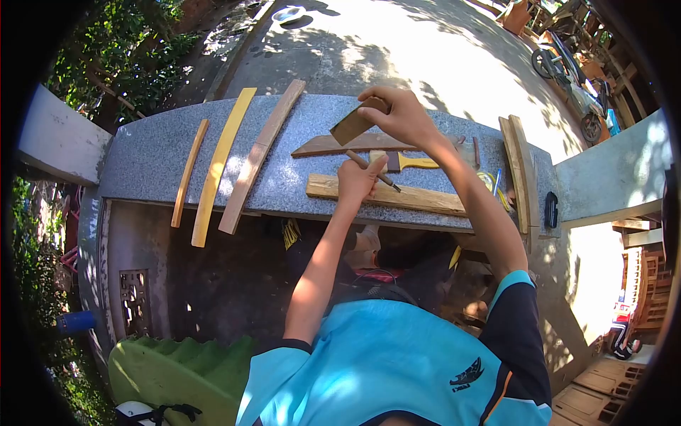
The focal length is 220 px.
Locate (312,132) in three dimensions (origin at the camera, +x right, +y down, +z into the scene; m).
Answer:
(-0.073, -0.200, 0.468)

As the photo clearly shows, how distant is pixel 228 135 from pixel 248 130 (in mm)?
53

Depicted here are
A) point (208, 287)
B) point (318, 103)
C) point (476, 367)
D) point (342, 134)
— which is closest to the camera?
point (476, 367)

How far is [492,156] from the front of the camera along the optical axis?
0.481 metres

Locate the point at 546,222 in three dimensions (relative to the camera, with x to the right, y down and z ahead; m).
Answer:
(0.639, 0.009, 0.466)

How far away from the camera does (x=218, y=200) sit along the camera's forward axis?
438 millimetres

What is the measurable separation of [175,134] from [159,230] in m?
0.848

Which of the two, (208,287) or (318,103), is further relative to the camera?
(208,287)

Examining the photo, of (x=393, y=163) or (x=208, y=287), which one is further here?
(x=208, y=287)

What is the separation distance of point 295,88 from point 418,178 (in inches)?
14.50

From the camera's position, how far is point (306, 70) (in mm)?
1543

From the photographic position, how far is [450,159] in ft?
0.782

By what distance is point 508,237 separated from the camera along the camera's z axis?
0.223m

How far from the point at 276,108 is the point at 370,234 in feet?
1.957

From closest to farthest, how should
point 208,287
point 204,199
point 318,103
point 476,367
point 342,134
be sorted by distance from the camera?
point 476,367, point 342,134, point 204,199, point 318,103, point 208,287

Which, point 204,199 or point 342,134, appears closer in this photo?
point 342,134

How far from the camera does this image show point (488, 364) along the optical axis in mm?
154

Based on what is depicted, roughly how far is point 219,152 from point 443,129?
566 mm

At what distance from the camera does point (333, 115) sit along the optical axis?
476 mm

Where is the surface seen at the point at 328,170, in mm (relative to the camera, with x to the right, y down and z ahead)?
(-35, -105, 454)

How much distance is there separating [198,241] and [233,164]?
7.81 inches

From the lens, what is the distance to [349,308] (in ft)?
1.290

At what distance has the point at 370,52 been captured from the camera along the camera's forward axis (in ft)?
5.316
